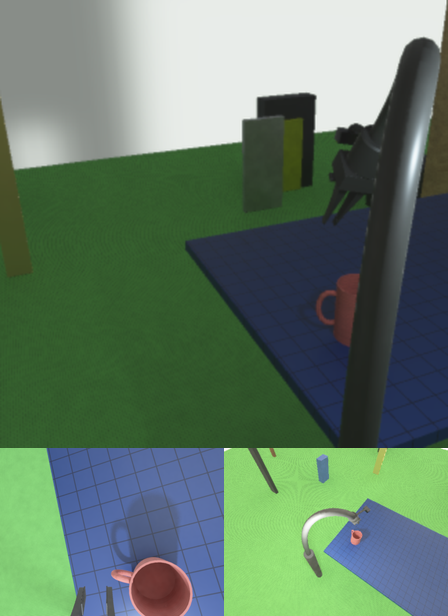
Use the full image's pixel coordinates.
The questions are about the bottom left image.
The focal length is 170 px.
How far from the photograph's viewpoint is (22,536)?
136.1 cm

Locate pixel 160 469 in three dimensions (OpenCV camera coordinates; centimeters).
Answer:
(10.5, -13.6, 37.0)

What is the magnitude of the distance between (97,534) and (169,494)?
17.9 centimetres

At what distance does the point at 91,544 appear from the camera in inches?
14.89

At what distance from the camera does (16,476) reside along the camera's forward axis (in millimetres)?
1432

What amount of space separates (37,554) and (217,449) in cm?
130.6

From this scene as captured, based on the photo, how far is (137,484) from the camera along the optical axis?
1.230 feet

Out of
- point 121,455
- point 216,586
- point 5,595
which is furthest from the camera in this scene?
point 5,595

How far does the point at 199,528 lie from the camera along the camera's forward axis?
34.3 cm

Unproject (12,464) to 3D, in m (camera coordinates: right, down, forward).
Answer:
(-0.854, -0.581, 1.453)

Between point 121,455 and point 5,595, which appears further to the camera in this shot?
point 5,595

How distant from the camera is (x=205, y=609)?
12.81 inches

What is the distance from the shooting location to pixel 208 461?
35.4cm

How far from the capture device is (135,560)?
0.358 metres

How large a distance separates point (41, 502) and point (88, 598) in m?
1.189

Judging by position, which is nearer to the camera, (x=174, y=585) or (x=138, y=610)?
(x=138, y=610)

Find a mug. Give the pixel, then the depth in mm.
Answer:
[157, 588], 341 mm

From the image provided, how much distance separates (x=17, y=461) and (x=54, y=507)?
21.43 inches
